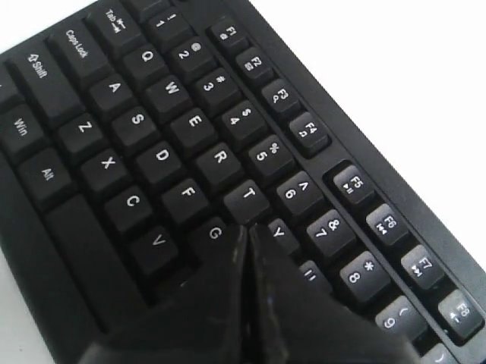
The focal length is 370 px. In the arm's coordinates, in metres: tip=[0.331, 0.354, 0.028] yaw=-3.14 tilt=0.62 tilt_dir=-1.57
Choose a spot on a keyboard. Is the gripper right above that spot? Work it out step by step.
Keyboard: pixel (164, 123)
Spot straight below the gripper: (245, 271)
Error right in the picture ~ -0.034 m
Error up in the picture ~ 0.058 m
Picture right, in the arm's axes = (cos(yaw), sin(yaw)) = (cos(-3.14), sin(-3.14)) = (-1.000, -0.002)
Picture up, in the arm's axes = (-sin(yaw), cos(yaw)) = (0.002, -1.000)
Move = error right * picture right + error up * picture up = -0.034 * (-1.000, -0.002) + 0.058 * (0.002, -1.000) = (0.034, -0.058) m
Goal = tip + move = (0.331, 0.354) + (0.034, -0.058) = (0.365, 0.296) m
Length of the move = sqrt(0.034**2 + (-0.058)**2) = 0.067 m
Lined up (within 0.02 m)? 0.067 >= 0.02, so no
